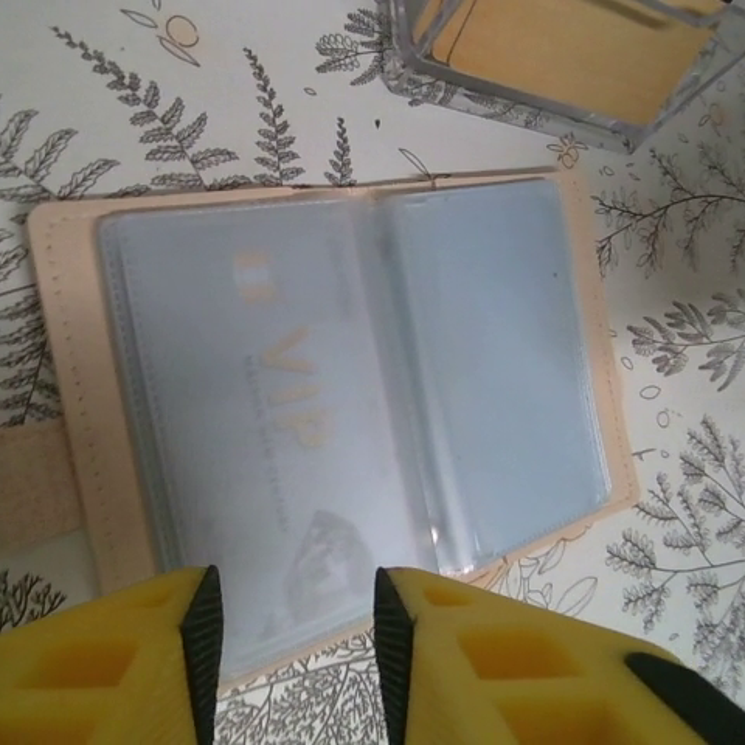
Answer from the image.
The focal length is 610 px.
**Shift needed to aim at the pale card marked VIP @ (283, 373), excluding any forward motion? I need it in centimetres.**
0.3 left / 1.4 up

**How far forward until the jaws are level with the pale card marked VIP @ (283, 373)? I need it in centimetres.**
4.9

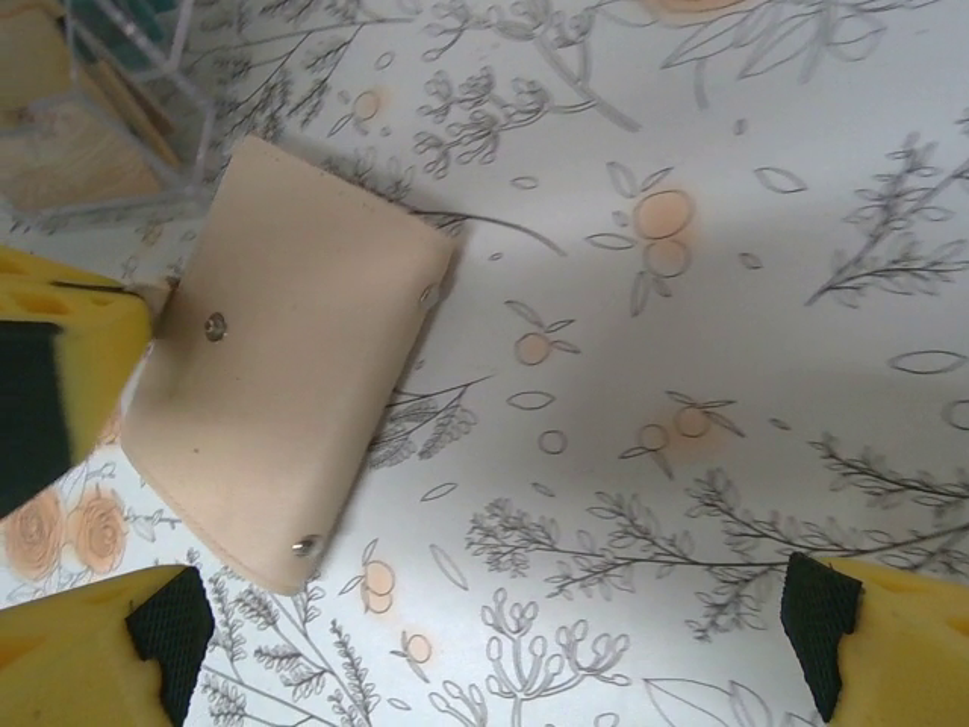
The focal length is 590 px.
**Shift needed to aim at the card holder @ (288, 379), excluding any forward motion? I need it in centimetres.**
5.4 left / 0.2 up

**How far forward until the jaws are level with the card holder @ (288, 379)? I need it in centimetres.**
7.1

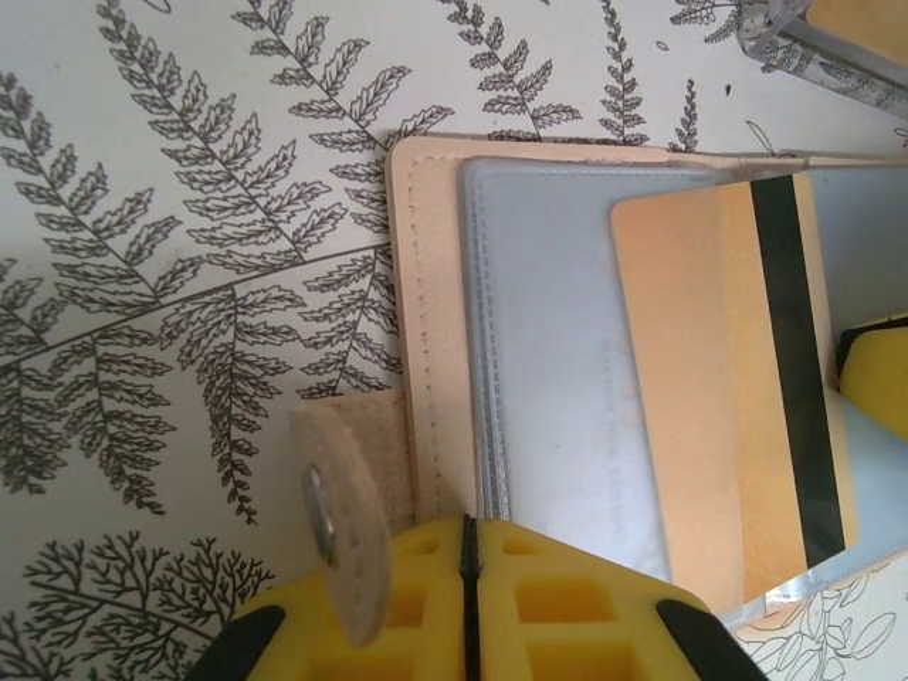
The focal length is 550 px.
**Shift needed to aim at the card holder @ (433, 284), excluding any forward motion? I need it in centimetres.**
0.6 left / 4.0 up

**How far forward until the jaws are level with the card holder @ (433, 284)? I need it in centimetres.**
1.8

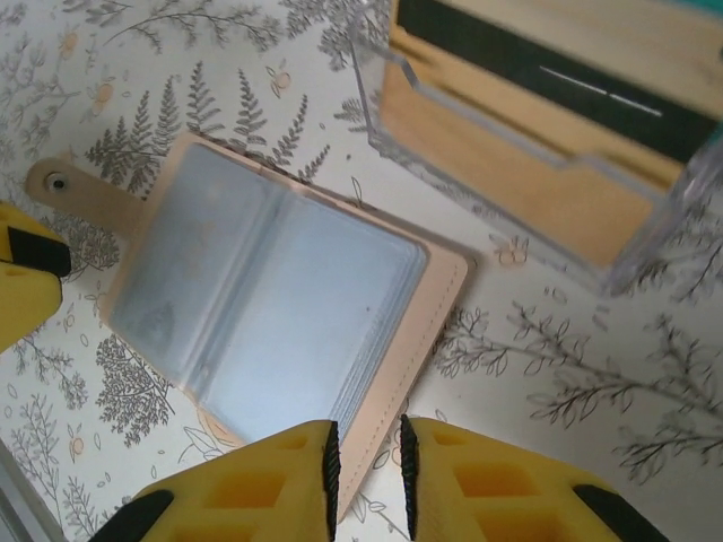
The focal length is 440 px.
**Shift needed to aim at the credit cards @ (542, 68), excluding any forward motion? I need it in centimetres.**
4.4 right / 7.1 up

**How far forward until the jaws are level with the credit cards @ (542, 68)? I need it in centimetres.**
5.1

